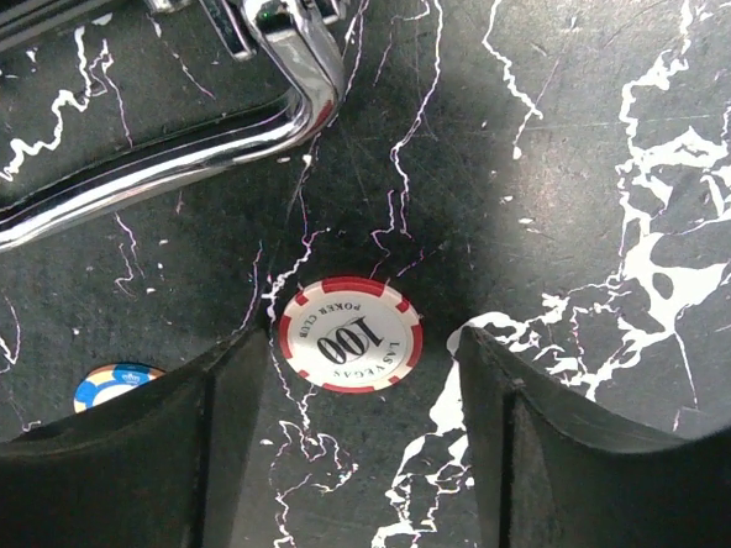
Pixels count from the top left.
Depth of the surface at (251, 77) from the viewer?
roughly 11.4 cm
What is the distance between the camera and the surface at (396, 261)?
roughly 13.7 cm
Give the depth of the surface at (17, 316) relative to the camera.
roughly 15.5 cm
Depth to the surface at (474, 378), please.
roughly 11.9 cm
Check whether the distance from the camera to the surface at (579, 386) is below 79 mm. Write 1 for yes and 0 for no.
0
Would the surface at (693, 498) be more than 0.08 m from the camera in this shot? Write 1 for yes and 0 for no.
0
